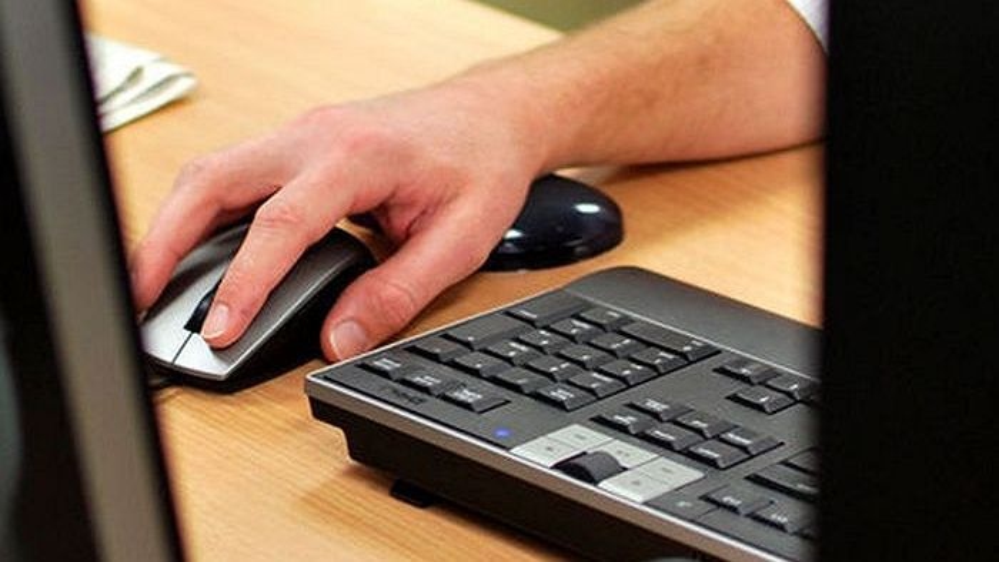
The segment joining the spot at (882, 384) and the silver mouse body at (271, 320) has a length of 19.7 inches.
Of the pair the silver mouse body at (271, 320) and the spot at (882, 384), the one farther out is the silver mouse body at (271, 320).
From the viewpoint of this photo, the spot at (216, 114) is 56.6 inches away.
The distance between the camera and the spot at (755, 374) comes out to 43.2 inches.
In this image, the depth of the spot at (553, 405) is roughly 42.8 inches.
